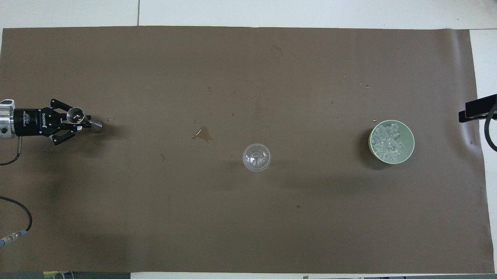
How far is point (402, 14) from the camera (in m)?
0.913
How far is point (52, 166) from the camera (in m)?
0.847
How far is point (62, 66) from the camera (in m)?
0.886
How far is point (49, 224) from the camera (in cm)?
82.1
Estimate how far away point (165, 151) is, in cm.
85.0
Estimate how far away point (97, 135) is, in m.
0.850
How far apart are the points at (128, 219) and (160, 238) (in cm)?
11.5
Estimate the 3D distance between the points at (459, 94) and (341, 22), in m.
0.454
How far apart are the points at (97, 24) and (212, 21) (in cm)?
39.6
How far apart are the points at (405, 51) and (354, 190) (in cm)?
49.6
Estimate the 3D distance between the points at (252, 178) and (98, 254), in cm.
52.1
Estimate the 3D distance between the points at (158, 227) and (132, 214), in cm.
8.8
